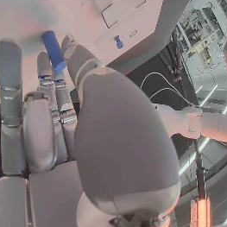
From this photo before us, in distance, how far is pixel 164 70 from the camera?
29.05 inches

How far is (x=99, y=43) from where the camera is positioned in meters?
0.210

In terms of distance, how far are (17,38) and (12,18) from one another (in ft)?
0.087

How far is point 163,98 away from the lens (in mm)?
774

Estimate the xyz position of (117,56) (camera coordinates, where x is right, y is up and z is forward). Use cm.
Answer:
(1.6, 13.6, 33.6)

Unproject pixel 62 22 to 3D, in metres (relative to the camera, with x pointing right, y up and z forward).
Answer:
(-0.060, 0.089, 0.115)

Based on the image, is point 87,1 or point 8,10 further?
point 87,1

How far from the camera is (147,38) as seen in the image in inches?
13.29

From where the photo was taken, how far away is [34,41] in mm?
110

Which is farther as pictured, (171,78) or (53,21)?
(171,78)

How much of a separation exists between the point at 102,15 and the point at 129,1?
0.040 meters

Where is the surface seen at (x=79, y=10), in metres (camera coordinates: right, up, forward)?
(-0.038, 0.100, 0.113)

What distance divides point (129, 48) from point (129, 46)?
2.4 cm

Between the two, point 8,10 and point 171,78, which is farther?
point 171,78

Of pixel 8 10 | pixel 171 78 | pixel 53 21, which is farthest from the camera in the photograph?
pixel 171 78

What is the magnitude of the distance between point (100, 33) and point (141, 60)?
0.488 meters

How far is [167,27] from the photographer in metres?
0.365

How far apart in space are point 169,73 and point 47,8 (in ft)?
2.647

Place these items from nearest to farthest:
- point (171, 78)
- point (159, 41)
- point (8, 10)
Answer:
point (8, 10) → point (159, 41) → point (171, 78)

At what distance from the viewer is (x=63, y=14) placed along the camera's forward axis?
0.104 metres

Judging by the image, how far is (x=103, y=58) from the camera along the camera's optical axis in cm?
28.1

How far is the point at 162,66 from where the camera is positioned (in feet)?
2.408

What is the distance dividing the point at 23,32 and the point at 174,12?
379mm
